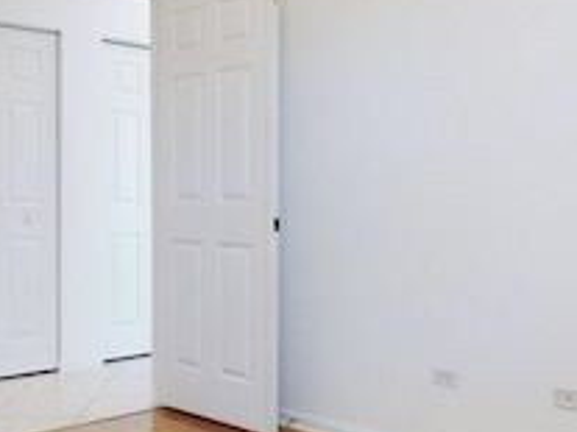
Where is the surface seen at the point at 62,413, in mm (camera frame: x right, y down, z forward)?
(-1117, 971, 4062)

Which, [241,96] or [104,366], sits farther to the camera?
[104,366]

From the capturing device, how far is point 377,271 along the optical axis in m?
3.54

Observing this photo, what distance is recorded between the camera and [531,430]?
3070mm

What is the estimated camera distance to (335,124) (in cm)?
367

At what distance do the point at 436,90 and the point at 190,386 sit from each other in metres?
1.81

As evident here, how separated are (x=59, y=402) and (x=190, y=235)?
118 cm

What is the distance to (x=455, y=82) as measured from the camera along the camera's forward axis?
3.25 m

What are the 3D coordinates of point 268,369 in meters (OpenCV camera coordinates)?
(-0.09, 0.67, 3.65)

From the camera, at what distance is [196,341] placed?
3955mm

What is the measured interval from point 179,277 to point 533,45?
6.43ft

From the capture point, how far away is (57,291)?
503cm

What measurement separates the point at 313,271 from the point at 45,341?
6.74ft

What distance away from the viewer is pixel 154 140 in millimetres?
4137

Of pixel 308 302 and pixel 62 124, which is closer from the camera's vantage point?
pixel 308 302

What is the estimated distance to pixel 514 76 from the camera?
3079 mm

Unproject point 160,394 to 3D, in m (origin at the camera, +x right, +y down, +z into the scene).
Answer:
(-0.65, 0.89, 4.15)

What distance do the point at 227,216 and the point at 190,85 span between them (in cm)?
67

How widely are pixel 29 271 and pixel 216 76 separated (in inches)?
75.1

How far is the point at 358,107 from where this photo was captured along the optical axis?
3.59 metres
